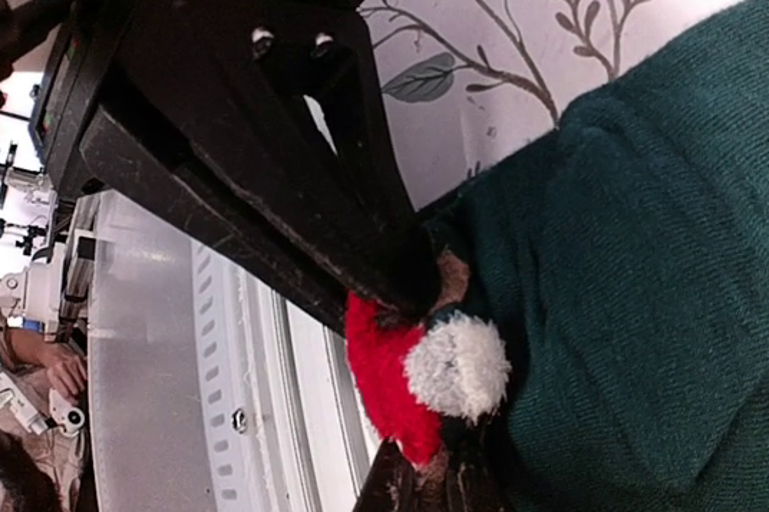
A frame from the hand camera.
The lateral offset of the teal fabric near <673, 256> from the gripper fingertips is 3.6 cm right.
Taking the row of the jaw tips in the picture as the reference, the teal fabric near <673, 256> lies above it.
